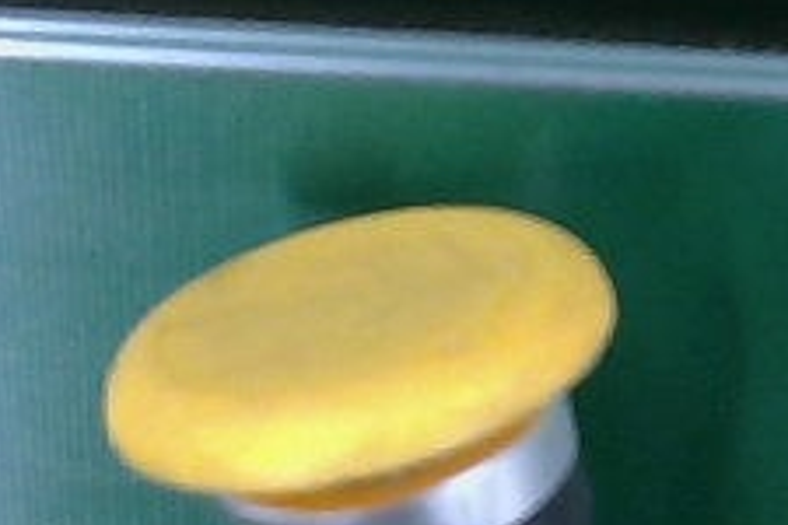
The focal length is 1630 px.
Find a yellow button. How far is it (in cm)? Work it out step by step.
Pixel: (376, 351)
Opposite edges: (110, 420), (612, 294)
Size in pixels = sqrt((612 - 110)**2 + (420 - 294)**2) = 518 px
Physical size ~ 4.1 cm
Distance = focal length * physical size / size in pixels = 1630 * 4.1 / 518 = 12.9 cm
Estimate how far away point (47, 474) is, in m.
0.16
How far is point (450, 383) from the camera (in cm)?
11.9
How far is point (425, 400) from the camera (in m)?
0.12
